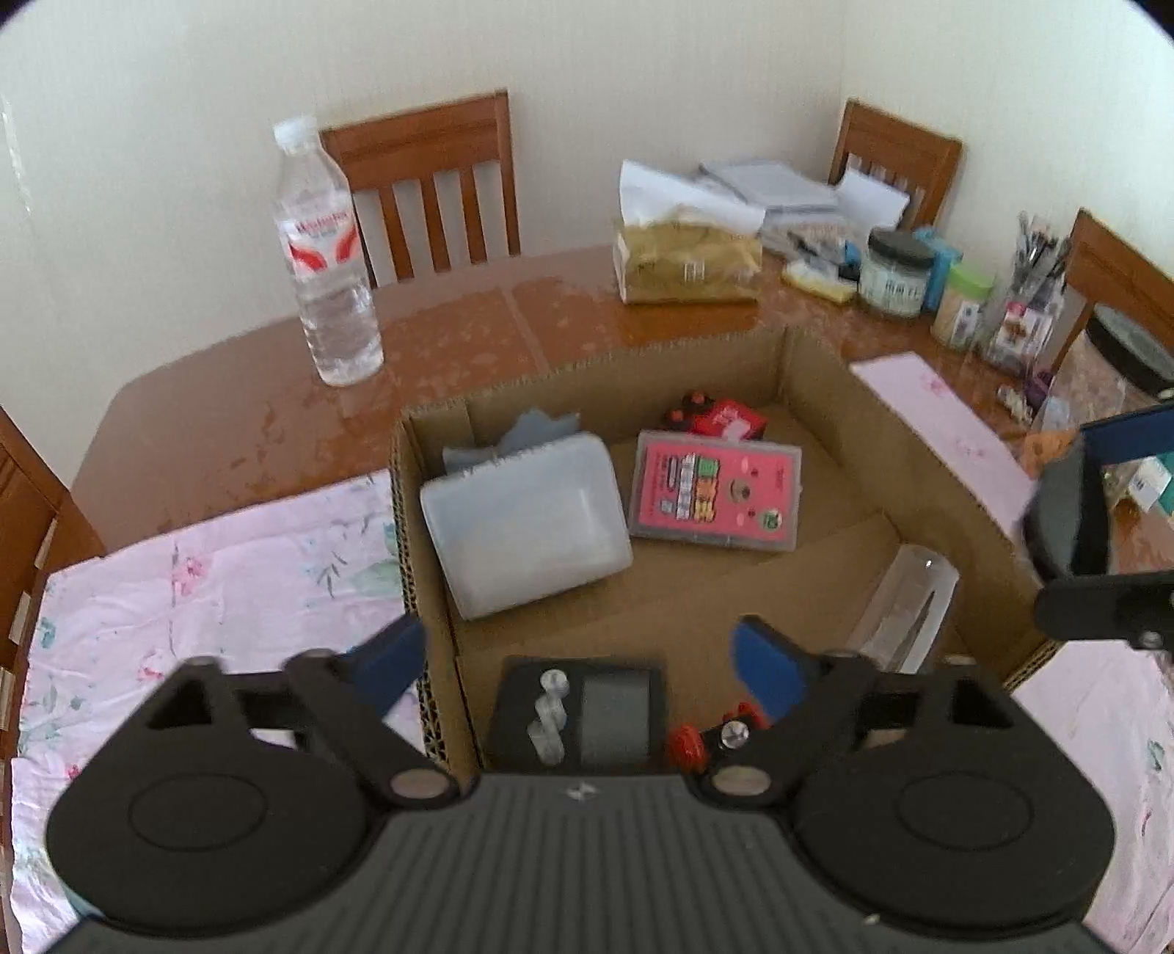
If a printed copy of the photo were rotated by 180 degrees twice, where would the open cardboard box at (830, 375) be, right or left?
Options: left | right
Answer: right
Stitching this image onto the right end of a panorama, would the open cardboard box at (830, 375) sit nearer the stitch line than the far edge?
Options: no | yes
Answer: no
